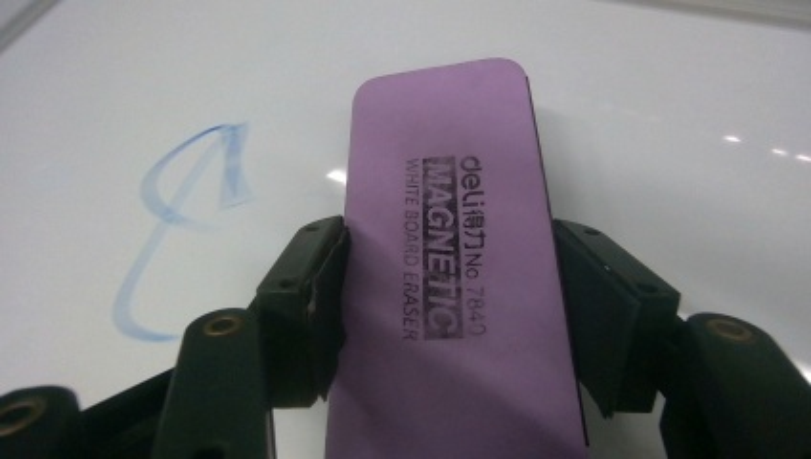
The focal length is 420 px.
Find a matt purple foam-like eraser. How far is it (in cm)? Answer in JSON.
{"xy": [454, 387], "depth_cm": 7.6}
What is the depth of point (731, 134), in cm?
12.7
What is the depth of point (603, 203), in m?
0.126
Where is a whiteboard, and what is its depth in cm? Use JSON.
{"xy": [176, 100], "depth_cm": 18.3}
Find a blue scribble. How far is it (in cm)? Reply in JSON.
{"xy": [234, 192], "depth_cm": 15.4}
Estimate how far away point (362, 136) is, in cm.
10.1
